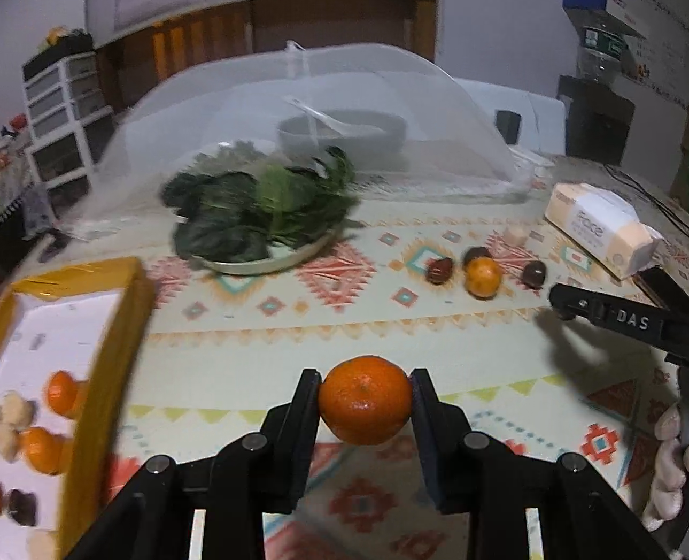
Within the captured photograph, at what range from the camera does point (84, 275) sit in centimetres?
26.8

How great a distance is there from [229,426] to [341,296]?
5.52 inches

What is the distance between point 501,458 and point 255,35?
5.187ft

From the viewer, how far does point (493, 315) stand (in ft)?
0.833

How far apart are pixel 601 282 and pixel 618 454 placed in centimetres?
20.3

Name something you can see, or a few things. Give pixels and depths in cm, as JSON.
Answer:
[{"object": "yellow box", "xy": [101, 358], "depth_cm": 18.3}, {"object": "mandarin", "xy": [365, 400], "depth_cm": 10.1}, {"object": "tabletop", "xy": [241, 353], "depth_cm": 23.5}]

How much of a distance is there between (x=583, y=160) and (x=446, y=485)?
0.863m

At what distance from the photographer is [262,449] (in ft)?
0.241

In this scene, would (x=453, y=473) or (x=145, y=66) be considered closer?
(x=453, y=473)

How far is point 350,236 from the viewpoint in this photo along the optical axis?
34.9 cm

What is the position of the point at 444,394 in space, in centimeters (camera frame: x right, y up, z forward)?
(6.6, -7.6, 20.2)

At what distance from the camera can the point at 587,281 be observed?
11.11 inches

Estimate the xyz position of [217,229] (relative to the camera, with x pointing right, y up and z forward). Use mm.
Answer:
(-112, 45, 274)

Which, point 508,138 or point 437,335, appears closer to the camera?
point 437,335

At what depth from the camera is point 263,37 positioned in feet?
3.657

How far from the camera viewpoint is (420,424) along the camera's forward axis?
9.0cm

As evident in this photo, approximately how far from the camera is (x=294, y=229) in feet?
1.003

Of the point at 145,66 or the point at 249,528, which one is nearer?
the point at 249,528
